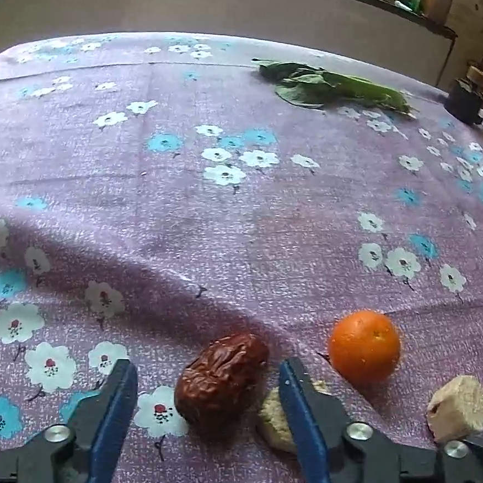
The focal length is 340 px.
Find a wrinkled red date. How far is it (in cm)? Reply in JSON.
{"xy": [216, 387], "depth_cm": 11.6}
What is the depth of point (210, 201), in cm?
20.3
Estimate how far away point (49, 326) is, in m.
0.148
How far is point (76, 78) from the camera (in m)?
0.313
